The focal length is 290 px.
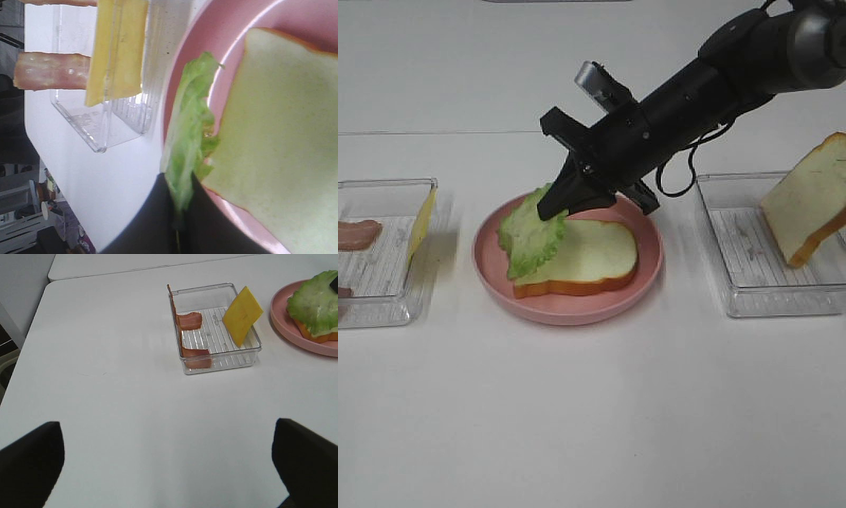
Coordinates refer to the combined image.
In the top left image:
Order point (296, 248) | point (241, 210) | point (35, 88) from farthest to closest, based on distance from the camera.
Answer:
point (35, 88), point (241, 210), point (296, 248)

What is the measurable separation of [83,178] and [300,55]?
36.4 cm

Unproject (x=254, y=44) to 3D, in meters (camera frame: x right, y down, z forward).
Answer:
(0.046, -0.044, 0.154)

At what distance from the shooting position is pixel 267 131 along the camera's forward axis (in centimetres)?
15.2

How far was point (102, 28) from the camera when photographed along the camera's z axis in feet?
0.663

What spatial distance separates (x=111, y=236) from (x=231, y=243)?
344 millimetres

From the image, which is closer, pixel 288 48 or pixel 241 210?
pixel 288 48

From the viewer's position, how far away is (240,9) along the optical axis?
0.552 ft

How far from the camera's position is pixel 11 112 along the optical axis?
1.553m

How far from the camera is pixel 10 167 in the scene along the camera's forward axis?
11.320 feet

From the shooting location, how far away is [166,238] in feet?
0.245

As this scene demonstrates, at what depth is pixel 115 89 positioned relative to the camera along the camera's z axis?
24.6cm

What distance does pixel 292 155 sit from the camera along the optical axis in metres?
0.143

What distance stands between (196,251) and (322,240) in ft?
0.325

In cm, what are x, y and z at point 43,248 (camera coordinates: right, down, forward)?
(-21.1, 20.4, 49.9)

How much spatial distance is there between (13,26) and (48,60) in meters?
2.040

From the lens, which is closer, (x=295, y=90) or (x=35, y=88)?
(x=295, y=90)
